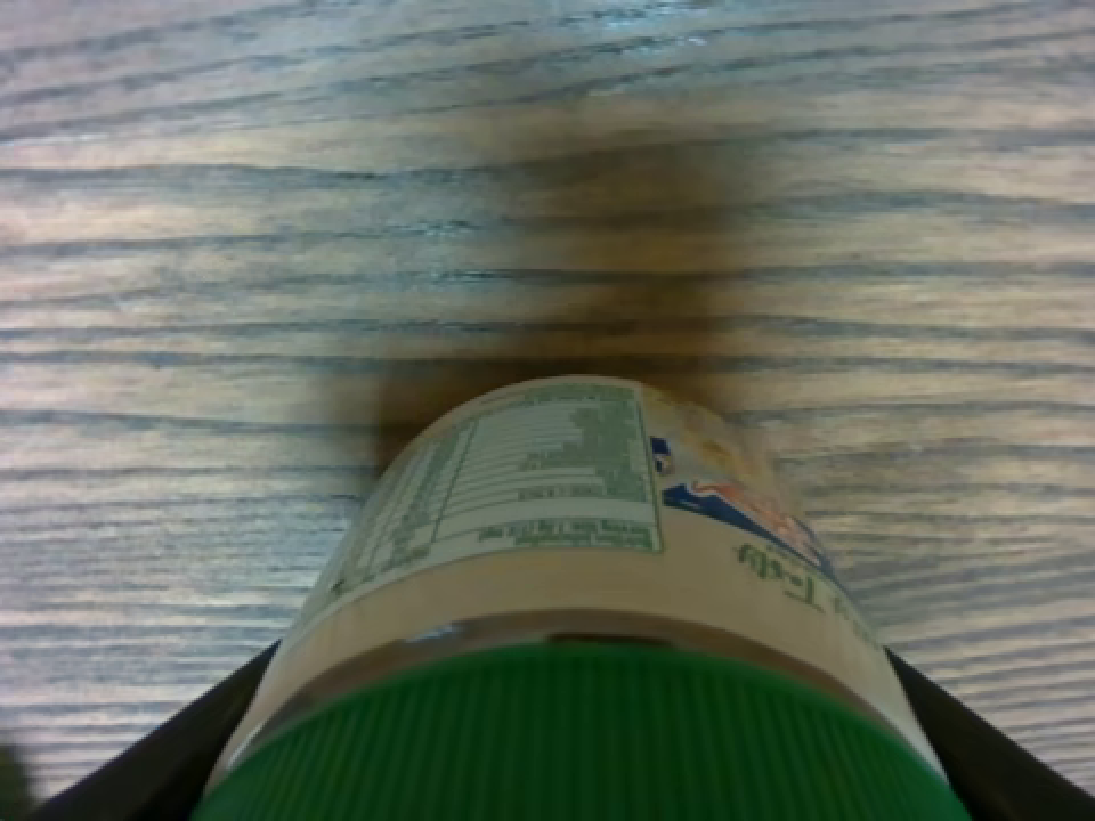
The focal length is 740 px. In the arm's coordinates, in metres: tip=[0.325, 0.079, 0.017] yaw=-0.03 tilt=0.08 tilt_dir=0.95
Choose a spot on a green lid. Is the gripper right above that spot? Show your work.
Green lid: pixel (534, 730)
Where the gripper would land: (583, 568)
Gap right in the picture: about -0.005 m
Gap up in the picture: about 0.027 m (measured in the arm's xy plane; from this camera angle, the point appears below the landing spot)
Picture right, in the arm's axes = (cos(yaw), sin(yaw)) = (cos(-0.03), sin(-0.03)) = (1.000, -0.030)
Picture up, in the arm's axes = (-sin(yaw), cos(yaw)) = (0.030, 1.000)
Move = gap right * picture right + gap up * picture up = -0.005 * (1.000, -0.030) + 0.027 * (0.030, 1.000) = (-0.004, 0.027) m
New position = tip + move = (0.325, 0.079) + (-0.004, 0.027) = (0.321, 0.106) m
Length of the move = sqrt((-0.004)^2 + 0.027^2) = 0.027 m
Lined up (within 0.02 m)? 0.027 >= 0.02, so no
